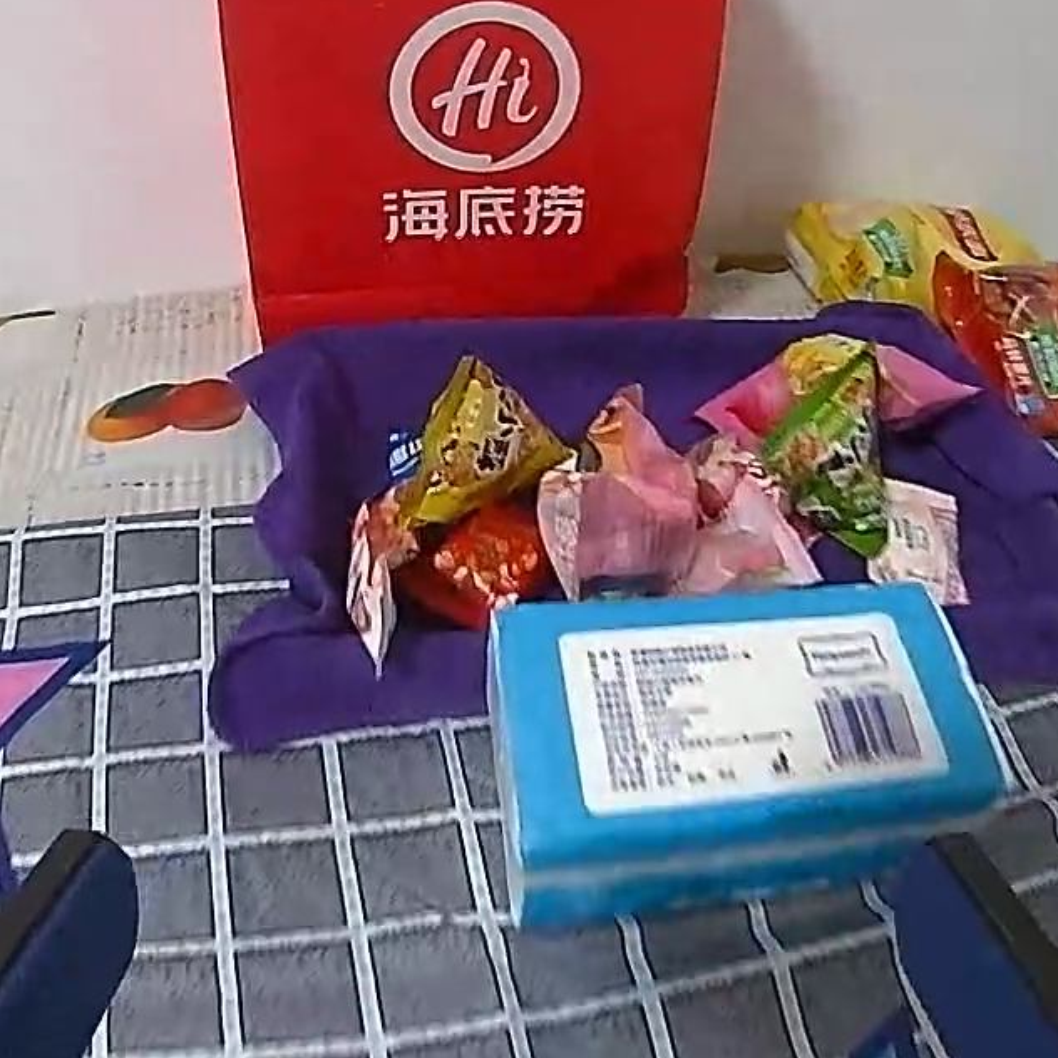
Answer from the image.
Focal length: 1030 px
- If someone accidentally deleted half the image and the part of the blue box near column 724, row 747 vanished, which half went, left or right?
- Right
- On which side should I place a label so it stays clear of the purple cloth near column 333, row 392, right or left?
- Right
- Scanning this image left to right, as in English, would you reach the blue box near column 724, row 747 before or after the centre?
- After
